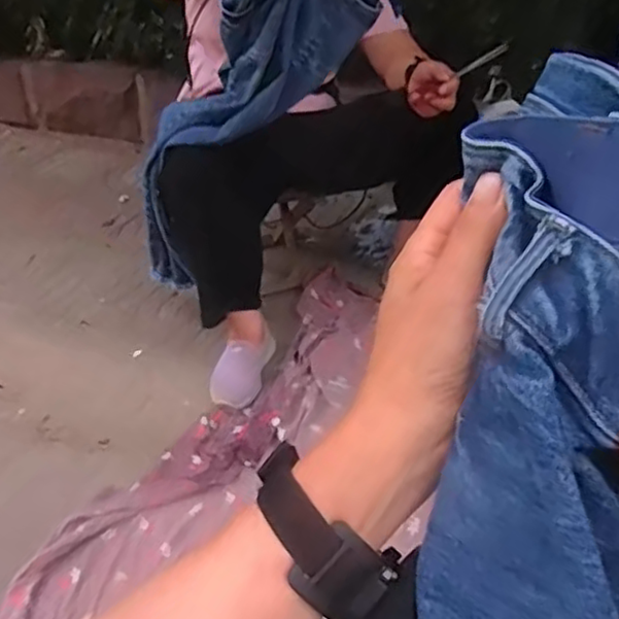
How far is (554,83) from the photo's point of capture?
1.089 feet

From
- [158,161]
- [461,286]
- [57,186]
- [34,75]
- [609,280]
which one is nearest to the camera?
[609,280]

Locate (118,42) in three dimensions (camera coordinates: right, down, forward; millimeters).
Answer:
(-589, -825, 2130)

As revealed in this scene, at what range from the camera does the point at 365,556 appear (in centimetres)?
31.0

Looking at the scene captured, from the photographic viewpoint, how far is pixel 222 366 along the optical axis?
134.0cm

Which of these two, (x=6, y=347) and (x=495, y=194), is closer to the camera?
(x=495, y=194)

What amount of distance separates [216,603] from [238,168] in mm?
1041

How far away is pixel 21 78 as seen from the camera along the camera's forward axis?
2.445 metres

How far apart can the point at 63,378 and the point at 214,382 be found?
1.166 feet

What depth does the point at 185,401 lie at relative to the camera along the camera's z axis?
1.311 meters

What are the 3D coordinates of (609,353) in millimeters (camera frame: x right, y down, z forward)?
(111, 16, 269)

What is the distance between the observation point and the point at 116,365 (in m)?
1.424

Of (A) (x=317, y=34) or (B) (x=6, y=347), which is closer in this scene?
(A) (x=317, y=34)

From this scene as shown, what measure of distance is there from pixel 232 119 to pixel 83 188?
113.8cm

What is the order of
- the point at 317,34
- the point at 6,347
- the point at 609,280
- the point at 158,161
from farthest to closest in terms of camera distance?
1. the point at 6,347
2. the point at 158,161
3. the point at 317,34
4. the point at 609,280

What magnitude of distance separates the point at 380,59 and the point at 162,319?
70.8 centimetres

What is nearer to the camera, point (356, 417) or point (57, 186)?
point (356, 417)

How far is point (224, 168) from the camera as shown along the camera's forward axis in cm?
124.0

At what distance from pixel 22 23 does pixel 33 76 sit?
7.07 inches

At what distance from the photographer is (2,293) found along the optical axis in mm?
1652

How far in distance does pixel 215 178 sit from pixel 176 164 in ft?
0.264

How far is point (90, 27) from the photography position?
2145 millimetres

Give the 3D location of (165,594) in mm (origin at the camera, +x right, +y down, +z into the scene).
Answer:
(-64, 126, 306)
